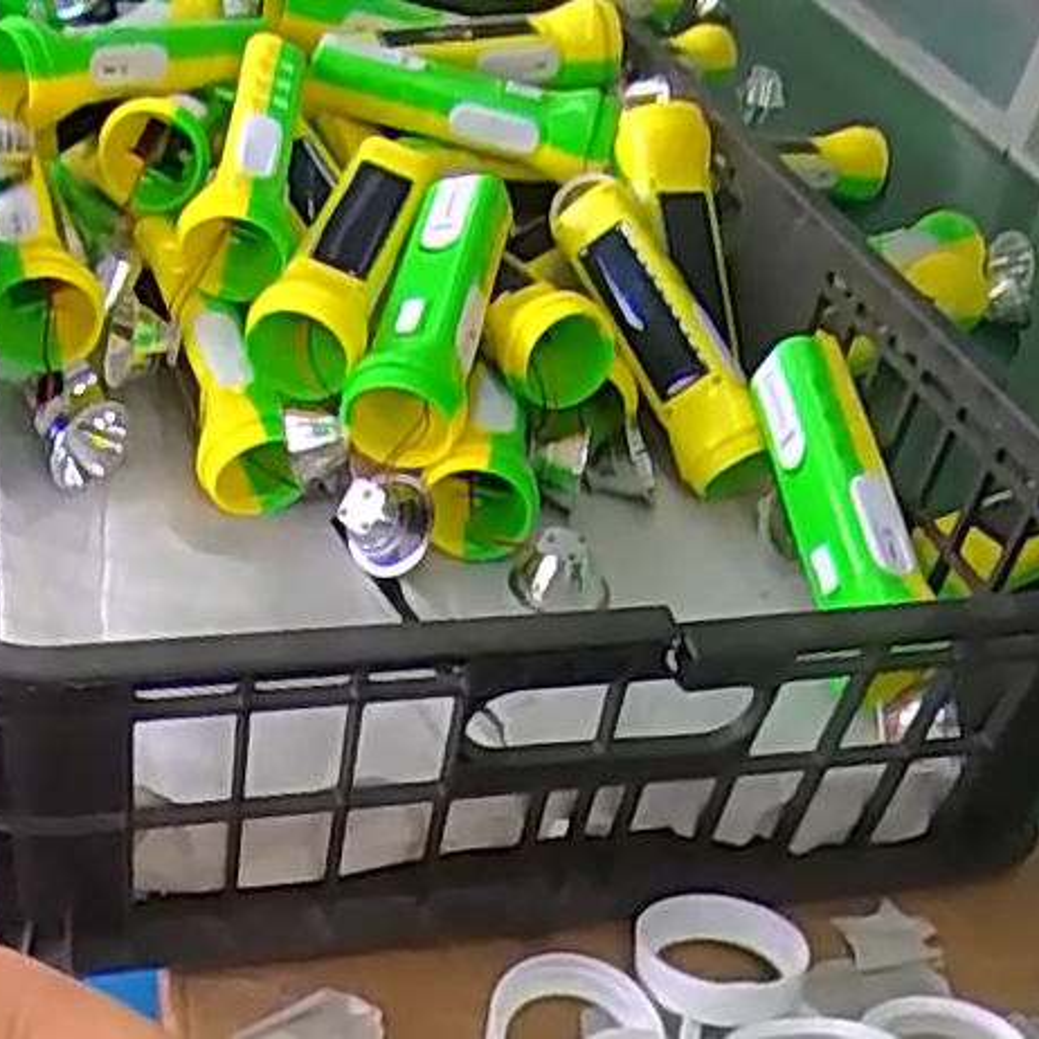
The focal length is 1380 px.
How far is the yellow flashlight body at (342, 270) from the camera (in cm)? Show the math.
Opposite edges: (426, 152), (272, 392)
Actual span ≈ 12.7 cm
Span in the image = √((426 - 272)² + (392 - 152)²) = 285 px
Distance from the camera = focal length × actual span / span in the image = 1380 × 12.7 / 285 = 61.5 cm
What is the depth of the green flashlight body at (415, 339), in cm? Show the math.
Opposite edges: (458, 174), (387, 467)
Actual span ≈ 13.0 cm
Span in the image = √((458 - 387)² + (467 - 174)²) = 301 px
Distance from the camera = focal length × actual span / span in the image = 1380 × 13.0 / 301 = 59.6 cm
